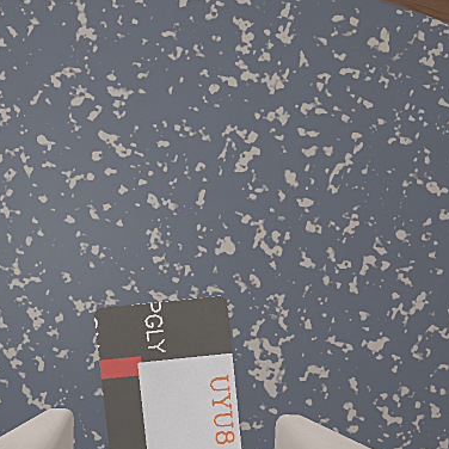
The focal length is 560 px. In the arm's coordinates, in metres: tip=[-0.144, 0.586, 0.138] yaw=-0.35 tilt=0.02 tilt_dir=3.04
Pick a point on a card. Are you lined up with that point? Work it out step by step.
Card: pixel (171, 404)
Where the gripper would land: (166, 347)
Error right in the image ≈ 0.003 m
Error up in the image ≈ -0.023 m
Image right, in the arm's axes = (cos(yaw), sin(yaw)) = (cos(-0.35), sin(-0.35)) = (0.939, -0.343)
Image up, in the arm's axes = (-sin(yaw), cos(yaw)) = (0.343, 0.939)
Move = error right × image right + error up × image up = 0.003 × (0.939, -0.343) + (-0.023) × (0.343, 0.939) = (-0.005, -0.023) m
Goal = tip + move = (-0.144, 0.586) + (-0.005, -0.023) = (-0.149, 0.563) m
Length of the move = √((-0.005)² + (-0.023)²) = 0.024 m
Lined up (within 0.02 m)? 0.024 ≥ 0.02, so no
